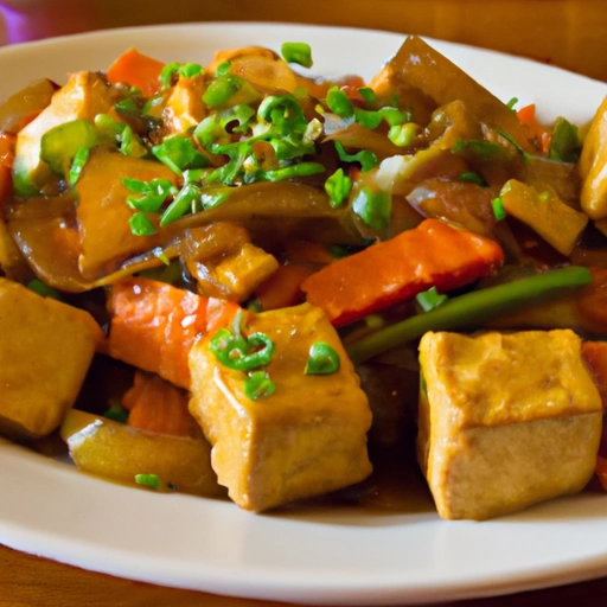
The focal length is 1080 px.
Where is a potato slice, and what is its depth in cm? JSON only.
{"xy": [139, 454], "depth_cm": 20.8}
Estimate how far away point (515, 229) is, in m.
0.233
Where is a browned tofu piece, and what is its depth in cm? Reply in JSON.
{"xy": [282, 420], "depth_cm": 19.3}
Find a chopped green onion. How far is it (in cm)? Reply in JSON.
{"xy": [471, 311], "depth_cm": 21.7}
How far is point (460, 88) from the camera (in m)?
0.256
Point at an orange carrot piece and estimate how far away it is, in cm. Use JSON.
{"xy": [401, 269], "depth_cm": 21.9}
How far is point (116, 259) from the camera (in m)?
0.230
